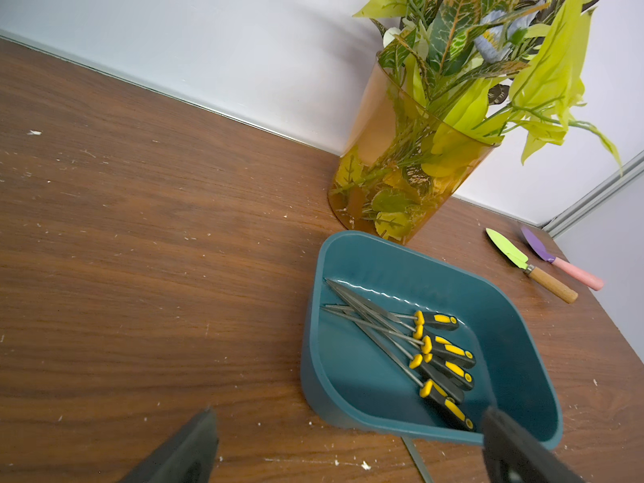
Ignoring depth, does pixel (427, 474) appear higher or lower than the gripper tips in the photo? Lower.
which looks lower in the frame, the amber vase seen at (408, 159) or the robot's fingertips The robot's fingertips.
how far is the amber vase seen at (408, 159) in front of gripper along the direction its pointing About 25.6 cm.
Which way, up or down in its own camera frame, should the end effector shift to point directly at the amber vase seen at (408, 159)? Up.
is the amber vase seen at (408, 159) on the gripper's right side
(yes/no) Yes.
